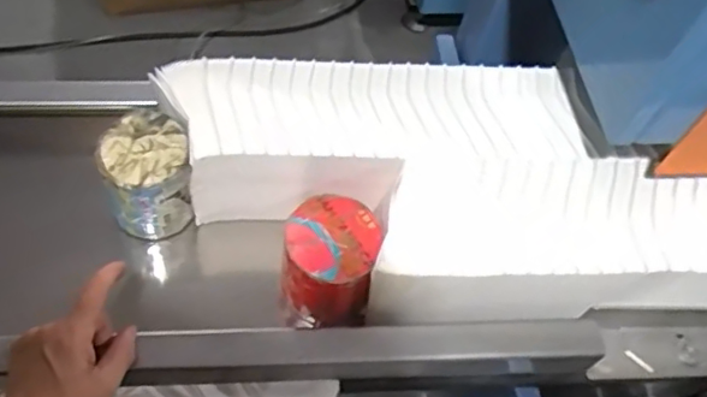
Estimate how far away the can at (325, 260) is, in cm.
61.5
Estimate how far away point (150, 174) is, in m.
0.606
